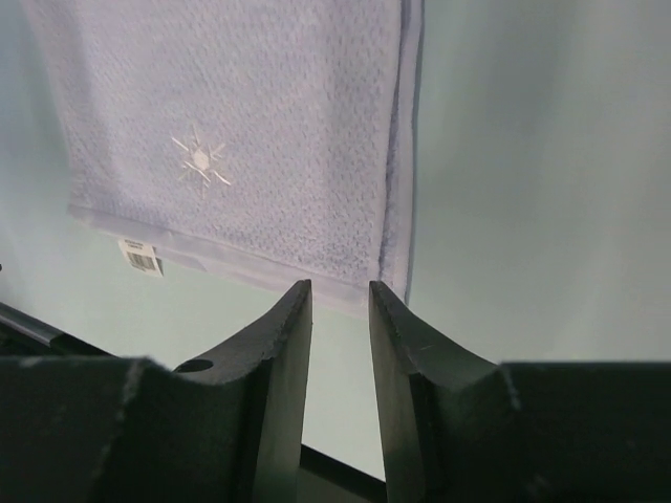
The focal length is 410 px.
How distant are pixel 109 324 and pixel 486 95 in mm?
361

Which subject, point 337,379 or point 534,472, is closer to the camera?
point 534,472

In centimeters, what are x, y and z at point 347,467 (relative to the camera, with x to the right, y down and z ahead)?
(0.7, 15.1, 28.9)

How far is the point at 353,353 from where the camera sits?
0.250 metres

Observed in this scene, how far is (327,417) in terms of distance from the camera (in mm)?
282

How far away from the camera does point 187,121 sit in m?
0.247

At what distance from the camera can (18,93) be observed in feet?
1.040

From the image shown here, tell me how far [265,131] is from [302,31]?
5.3 centimetres

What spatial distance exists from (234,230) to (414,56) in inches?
5.79

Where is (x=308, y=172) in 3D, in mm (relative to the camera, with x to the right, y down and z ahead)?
(-16, -44, 219)

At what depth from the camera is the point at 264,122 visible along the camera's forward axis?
0.725 feet

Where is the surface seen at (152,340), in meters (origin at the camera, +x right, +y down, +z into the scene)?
(-0.158, 0.073, 0.349)

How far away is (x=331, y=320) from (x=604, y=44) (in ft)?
0.600

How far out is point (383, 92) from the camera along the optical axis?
18.7cm

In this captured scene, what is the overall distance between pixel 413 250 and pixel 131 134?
203 mm

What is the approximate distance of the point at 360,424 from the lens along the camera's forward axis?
26.9cm

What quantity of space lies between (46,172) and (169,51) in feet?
0.592

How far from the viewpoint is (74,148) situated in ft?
1.010

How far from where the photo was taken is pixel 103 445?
0.027m

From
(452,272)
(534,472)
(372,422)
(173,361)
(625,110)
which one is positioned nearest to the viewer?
(534,472)

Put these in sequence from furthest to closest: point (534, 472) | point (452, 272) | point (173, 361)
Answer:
point (173, 361)
point (452, 272)
point (534, 472)

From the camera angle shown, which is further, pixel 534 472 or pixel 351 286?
pixel 351 286

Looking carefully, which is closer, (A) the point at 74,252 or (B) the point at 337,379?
(B) the point at 337,379
